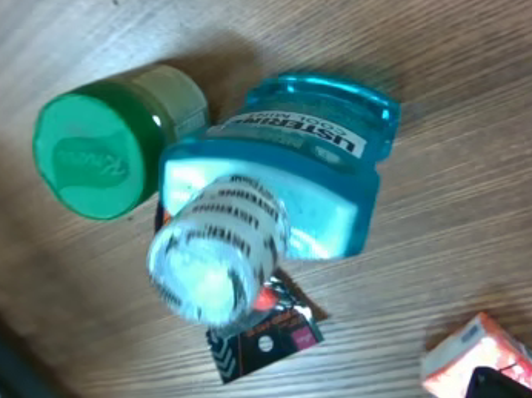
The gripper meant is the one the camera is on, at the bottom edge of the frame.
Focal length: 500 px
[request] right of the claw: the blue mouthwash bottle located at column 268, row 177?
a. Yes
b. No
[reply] a.
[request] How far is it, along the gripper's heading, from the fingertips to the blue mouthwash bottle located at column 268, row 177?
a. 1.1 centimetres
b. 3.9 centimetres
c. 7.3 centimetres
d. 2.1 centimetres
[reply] c.
